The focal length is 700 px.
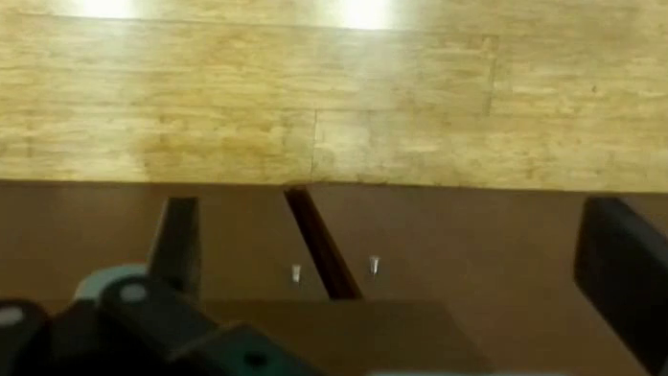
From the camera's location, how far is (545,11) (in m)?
1.219

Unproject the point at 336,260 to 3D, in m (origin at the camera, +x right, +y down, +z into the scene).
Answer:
(0.002, 0.092, 0.910)

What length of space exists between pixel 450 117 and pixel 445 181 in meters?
0.116

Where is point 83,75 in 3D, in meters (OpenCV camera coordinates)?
(-0.402, -0.181, 1.087)

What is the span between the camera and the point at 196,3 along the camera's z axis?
109.0cm

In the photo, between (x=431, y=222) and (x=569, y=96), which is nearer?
(x=431, y=222)

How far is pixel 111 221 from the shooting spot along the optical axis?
97.1 centimetres

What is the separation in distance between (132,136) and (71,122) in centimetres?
10.2

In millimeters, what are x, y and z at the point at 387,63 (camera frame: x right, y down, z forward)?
(88, -209, 1187)

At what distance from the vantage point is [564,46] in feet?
4.089

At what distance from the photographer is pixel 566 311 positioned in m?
0.809

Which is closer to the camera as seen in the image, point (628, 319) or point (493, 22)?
point (628, 319)

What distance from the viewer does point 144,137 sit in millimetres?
1138

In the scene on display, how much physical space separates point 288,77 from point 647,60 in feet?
2.080

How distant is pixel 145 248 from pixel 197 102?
33.2 cm

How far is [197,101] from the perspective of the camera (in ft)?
3.733

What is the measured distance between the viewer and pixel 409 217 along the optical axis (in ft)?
3.518

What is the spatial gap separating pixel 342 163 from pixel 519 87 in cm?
33.4

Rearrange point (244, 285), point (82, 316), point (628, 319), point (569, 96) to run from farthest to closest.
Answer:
point (569, 96) → point (244, 285) → point (628, 319) → point (82, 316)

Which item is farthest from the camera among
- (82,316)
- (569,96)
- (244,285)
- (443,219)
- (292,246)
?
(569,96)

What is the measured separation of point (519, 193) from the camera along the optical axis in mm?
1273

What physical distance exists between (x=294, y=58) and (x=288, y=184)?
21.7cm

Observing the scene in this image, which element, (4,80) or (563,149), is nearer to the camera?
(4,80)
